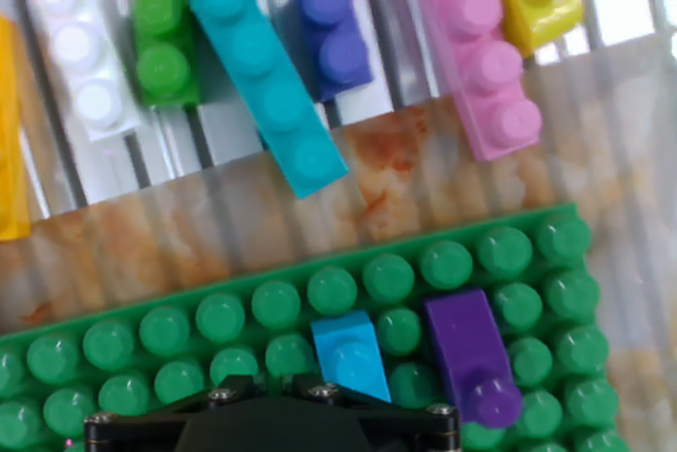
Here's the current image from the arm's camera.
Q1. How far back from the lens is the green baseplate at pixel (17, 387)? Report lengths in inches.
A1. 12.8 in

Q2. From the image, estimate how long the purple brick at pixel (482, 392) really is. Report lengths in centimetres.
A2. 6.8 cm

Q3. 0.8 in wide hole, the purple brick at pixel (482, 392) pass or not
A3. Nope

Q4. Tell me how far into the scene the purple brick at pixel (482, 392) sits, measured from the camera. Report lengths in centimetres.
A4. 28.7 cm

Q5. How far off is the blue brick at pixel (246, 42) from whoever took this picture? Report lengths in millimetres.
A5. 289 mm

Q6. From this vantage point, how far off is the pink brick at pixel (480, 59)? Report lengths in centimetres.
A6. 30.6 cm

